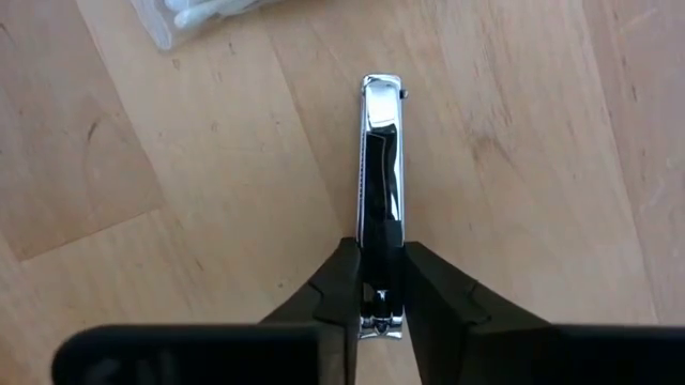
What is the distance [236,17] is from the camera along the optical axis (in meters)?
0.092

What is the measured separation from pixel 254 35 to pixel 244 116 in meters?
0.022

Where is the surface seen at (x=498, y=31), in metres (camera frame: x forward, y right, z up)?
(0.099, 0.045, 0.048)

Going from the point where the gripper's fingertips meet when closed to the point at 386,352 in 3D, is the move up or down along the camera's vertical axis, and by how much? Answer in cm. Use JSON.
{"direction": "down", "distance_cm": 3.2}

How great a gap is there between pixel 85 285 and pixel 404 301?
91mm

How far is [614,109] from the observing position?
107mm

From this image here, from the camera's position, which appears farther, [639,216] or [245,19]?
[639,216]

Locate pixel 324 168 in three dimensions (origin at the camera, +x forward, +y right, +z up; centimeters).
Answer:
(10.0, -0.6, 0.8)

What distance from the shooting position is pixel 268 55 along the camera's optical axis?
9.4cm

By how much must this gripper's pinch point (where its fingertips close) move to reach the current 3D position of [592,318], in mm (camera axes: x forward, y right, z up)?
(8, 75, -23)

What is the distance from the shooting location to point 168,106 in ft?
0.307

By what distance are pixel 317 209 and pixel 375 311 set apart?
1.33 inches

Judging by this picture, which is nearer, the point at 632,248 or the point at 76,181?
the point at 76,181

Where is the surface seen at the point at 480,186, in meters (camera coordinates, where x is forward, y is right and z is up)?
(0.106, 0.042, 0.003)

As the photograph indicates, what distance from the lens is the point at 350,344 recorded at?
0.218 ft

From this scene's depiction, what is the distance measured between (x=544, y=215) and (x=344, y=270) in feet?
0.232

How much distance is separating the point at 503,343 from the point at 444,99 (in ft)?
0.238

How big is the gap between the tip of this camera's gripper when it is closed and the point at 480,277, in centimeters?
3.4

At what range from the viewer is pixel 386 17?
96 millimetres

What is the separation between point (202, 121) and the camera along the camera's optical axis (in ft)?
0.312

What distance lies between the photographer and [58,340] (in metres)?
0.100

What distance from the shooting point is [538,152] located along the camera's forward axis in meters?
0.106

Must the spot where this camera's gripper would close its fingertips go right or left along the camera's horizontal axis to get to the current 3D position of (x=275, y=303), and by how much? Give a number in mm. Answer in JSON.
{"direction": "left", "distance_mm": 31}

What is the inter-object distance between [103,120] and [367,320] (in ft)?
0.299
